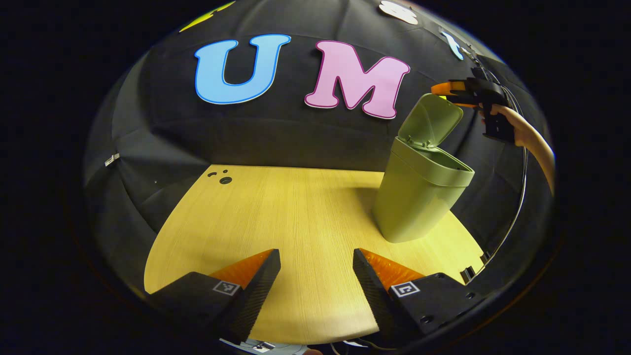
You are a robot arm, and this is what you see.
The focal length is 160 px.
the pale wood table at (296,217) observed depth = 44.7cm
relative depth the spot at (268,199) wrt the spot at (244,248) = 17.4cm
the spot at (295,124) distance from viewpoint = 51.1cm
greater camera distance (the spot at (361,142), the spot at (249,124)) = The spot at (361,142)
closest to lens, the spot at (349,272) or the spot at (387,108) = The spot at (349,272)
